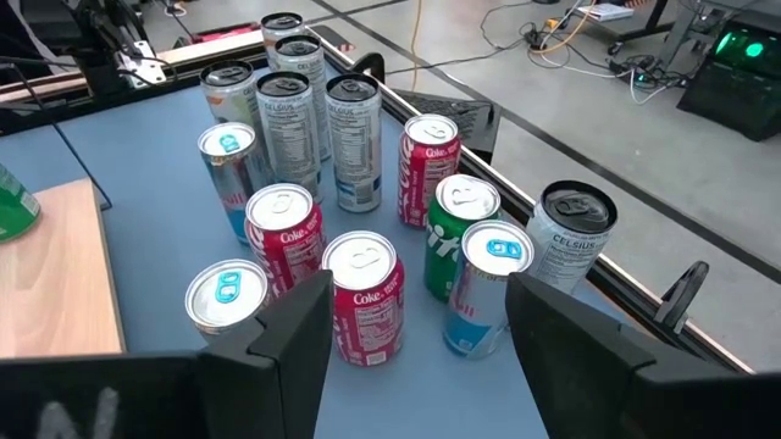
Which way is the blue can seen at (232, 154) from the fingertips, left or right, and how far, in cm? left by 16.0 cm
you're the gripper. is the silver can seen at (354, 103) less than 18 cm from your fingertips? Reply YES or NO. NO
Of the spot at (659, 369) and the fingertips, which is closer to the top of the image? the fingertips
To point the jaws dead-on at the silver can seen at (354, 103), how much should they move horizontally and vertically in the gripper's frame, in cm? left by 5.2 cm / up by 2.9 cm
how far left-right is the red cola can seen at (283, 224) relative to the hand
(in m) left by 0.100 m
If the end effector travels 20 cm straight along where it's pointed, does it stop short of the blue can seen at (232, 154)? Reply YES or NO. YES
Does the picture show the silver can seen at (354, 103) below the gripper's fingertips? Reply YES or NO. NO
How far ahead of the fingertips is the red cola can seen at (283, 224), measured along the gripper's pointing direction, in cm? 19.5 cm
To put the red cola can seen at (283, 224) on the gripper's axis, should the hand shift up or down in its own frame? down
